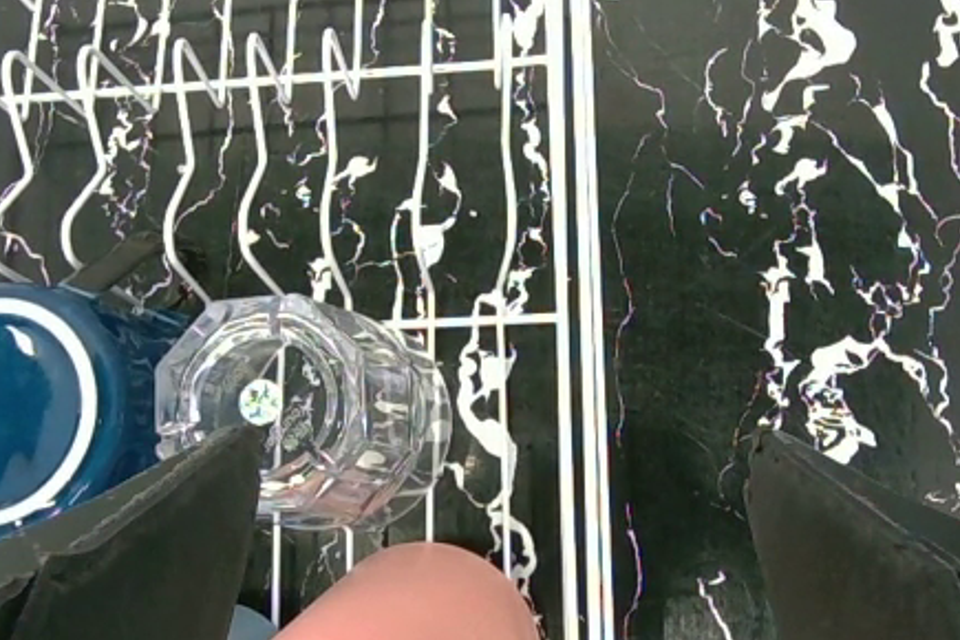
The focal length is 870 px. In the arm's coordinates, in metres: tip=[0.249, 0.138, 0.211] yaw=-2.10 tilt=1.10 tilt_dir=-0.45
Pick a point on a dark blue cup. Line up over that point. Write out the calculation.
Dark blue cup: at (14, 413)
Where the gripper would land: (580, 499)
Gap right in the image ≈ -0.165 m
Gap up in the image ≈ 0.024 m
Image right, in the arm's axes = (cos(yaw), sin(yaw)) = (cos(-2.10), sin(-2.10)) = (-0.505, -0.863)
Image up, in the arm's axes = (-sin(yaw), cos(yaw)) = (0.863, -0.505)
Move = gap right × image right + gap up × image up = -0.165 × (-0.505, -0.863) + 0.024 × (0.863, -0.505) = (0.104, 0.130) m
New position = tip + move = (0.249, 0.138) + (0.104, 0.130) = (0.353, 0.268) m
Distance to move = √(0.104² + 0.130²) = 0.166 m
Lined up before moving (within 0.02 m)? 0.166 ≥ 0.02, so no
